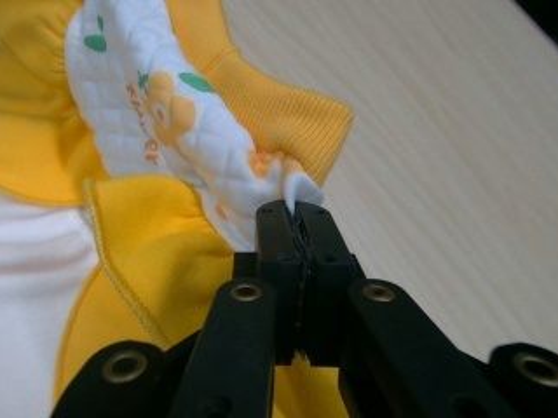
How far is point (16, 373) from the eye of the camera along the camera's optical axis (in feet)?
0.492

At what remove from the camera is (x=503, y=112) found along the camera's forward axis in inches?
12.04

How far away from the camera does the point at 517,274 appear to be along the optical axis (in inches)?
9.73

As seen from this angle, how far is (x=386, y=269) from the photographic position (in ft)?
0.727

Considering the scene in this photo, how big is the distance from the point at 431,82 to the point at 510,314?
0.173 meters

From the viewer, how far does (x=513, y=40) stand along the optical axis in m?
0.348

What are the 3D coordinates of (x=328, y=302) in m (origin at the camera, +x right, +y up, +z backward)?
(0.010, -0.018, -0.075)

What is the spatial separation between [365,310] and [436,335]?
0.038 feet

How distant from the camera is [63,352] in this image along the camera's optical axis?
15.6 cm

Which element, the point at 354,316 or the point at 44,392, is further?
the point at 44,392

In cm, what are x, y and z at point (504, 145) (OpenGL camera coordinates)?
(16.8, 4.7, -29.2)

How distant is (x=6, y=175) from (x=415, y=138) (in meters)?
0.247

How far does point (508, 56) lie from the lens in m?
0.337

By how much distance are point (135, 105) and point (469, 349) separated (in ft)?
0.699

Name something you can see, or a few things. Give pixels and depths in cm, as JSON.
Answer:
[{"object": "ribbed cuff", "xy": [279, 108], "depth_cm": 9.9}]

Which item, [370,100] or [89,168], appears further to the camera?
[370,100]

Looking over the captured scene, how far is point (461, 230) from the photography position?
0.248m

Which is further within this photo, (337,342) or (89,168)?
(89,168)
